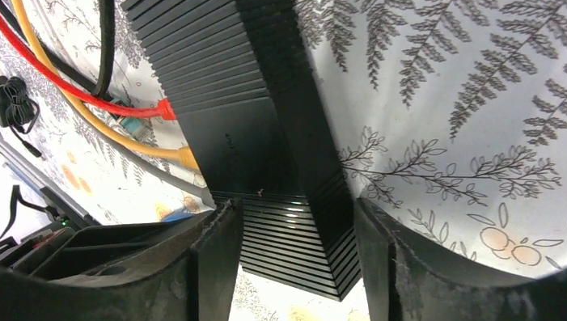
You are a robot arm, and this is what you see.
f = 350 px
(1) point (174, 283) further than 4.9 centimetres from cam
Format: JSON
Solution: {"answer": true}
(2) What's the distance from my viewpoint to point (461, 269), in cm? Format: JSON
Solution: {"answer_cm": 7.1}
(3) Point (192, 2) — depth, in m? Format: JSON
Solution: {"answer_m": 0.119}
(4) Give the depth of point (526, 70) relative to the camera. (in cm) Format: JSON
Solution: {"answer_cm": 8.9}
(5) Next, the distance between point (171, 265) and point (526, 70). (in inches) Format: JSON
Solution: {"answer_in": 4.0}
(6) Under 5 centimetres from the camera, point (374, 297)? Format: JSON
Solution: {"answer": false}
